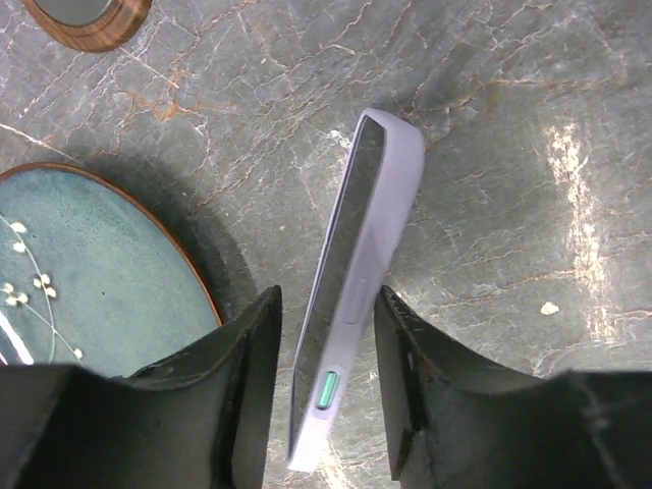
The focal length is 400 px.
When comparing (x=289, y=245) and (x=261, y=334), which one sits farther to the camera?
(x=289, y=245)

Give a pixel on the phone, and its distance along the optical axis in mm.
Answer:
(357,295), 145 mm

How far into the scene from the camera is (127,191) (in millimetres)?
241

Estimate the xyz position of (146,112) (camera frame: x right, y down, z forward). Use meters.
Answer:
(-0.103, -0.074, 0.220)

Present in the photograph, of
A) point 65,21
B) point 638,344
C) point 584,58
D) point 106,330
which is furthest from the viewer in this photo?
point 106,330

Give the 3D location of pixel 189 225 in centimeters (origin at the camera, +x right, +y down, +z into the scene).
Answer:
(-8.3, -1.2, 23.4)

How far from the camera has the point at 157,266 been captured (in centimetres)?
23.6

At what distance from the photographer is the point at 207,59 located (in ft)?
0.65

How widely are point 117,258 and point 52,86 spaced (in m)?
0.11

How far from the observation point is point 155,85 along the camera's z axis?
213mm

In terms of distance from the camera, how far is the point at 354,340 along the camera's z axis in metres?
0.15

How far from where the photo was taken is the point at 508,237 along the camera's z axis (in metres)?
0.18

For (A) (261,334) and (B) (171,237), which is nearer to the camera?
(A) (261,334)

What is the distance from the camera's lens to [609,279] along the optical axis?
0.17m

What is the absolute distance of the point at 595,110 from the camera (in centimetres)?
15.5

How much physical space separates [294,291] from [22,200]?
178 millimetres

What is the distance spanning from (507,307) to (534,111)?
3.48 inches

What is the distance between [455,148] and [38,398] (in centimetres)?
17.2
